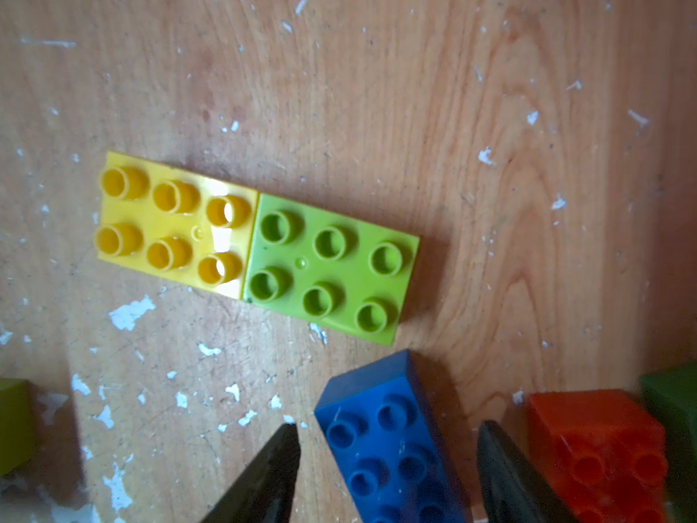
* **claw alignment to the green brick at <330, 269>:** 2 centimeters to the left, 5 centimeters up
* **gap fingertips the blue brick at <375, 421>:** 1 centimeter
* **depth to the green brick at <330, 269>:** 9 centimeters
